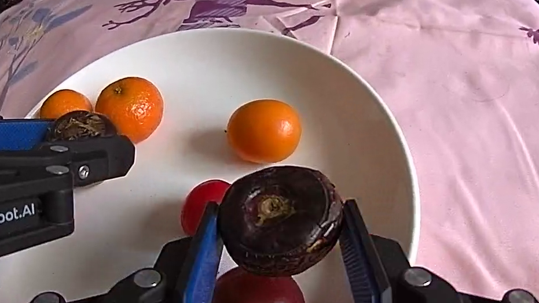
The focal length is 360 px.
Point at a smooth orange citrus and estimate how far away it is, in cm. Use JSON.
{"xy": [264, 130], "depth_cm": 18.3}
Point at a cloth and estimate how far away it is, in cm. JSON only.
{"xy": [531, 191], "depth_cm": 17.1}
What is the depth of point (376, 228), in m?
0.155
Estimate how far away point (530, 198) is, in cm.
16.9
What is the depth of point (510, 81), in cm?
23.3
